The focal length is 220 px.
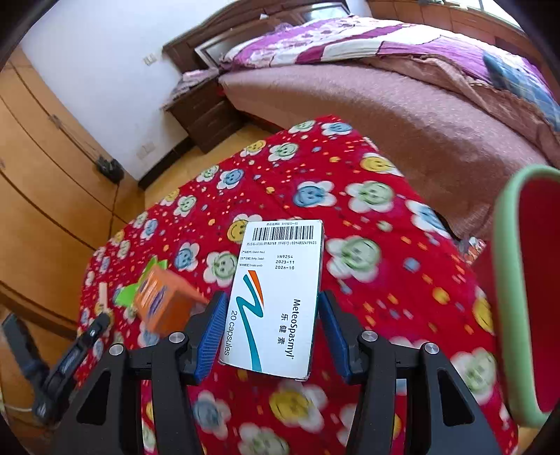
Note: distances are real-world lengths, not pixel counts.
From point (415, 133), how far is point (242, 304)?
20.84 inches

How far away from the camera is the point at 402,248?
13.3 cm

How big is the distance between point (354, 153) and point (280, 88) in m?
0.771

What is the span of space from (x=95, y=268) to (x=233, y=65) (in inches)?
59.52

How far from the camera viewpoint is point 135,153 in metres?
1.492

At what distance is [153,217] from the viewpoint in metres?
0.296

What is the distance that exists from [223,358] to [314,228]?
87 mm

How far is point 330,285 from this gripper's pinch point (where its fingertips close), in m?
0.041

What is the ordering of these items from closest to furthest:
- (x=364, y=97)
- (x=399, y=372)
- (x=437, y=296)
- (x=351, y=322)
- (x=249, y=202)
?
(x=399, y=372)
(x=351, y=322)
(x=437, y=296)
(x=249, y=202)
(x=364, y=97)

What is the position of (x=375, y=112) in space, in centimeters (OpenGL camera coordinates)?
(26.7, 33.8, -45.8)

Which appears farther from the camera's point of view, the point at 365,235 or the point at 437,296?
the point at 365,235

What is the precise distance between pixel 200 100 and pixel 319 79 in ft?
3.462

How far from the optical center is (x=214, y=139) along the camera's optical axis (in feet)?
4.941

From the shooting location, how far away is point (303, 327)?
0.316ft

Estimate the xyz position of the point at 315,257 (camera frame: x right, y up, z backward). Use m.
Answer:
(0.021, -0.009, -0.112)

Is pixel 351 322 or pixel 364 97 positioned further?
pixel 364 97

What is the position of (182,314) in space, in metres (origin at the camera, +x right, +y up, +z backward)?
(-0.073, -0.059, -0.153)

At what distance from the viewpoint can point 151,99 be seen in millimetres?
1281

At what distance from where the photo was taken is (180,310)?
0.151 metres

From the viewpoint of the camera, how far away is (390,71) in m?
0.466

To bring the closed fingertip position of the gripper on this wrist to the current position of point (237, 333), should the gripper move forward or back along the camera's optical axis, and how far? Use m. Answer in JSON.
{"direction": "back", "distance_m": 0.026}

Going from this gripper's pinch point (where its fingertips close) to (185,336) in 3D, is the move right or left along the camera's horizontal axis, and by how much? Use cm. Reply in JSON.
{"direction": "left", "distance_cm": 3.5}

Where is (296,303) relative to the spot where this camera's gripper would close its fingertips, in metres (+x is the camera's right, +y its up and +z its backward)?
(0.010, 0.005, 0.026)

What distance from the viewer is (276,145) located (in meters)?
0.258

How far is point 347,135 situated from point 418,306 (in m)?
0.194

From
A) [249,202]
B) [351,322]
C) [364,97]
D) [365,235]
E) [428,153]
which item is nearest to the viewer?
[351,322]

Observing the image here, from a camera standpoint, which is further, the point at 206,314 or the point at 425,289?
the point at 425,289
